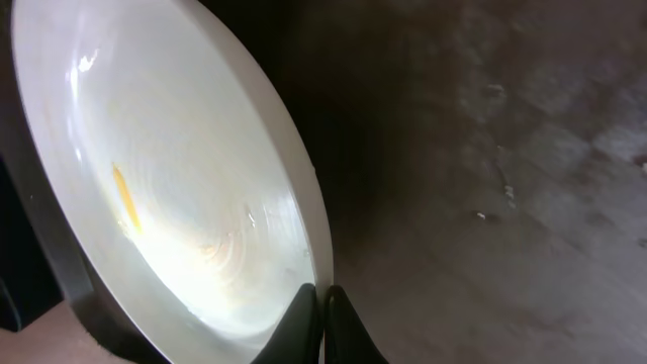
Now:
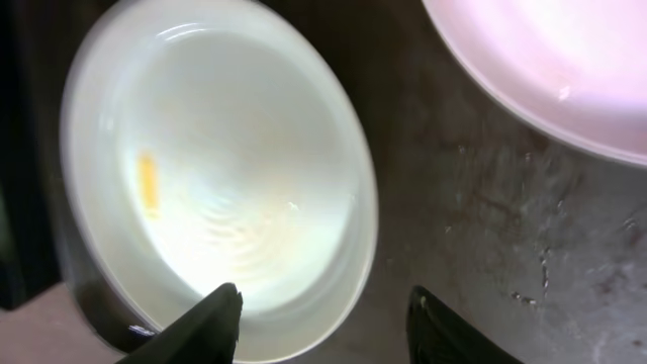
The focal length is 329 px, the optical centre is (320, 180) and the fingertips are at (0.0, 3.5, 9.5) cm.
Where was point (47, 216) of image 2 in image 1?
[34, 239]
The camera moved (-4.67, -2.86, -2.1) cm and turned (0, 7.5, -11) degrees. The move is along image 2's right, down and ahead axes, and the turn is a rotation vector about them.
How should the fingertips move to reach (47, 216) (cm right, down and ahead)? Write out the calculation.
Match in image 1: (34, 239)
Lens distortion: small
With the camera's turn undone = (34, 239) rotated by (0, -7.5, 11) degrees = (-59, 179)
Shift in x = -59 - 47 = -106 px
Pixels from centre = -59 - 320 = -379 px
Depth = (focal length * move right - pixels from centre * move ahead) / shift = (329 * (-4.67) - (-379) * (-2.1)) / (-106) = (-1536.43 - 795.9) / (-106) = -2332.33 / (-106) = 22.0 cm
Right of the camera: about -18.5 cm
Down from the camera: about 2.5 cm
Offset = (right, down, depth) - fingertips = (-18.5, 2.5, 22.0) - (0.0, 3.5, 9.5) = (-18.5, -1.0, 12.5) cm
If I closed now, would that point be between the fingertips? no
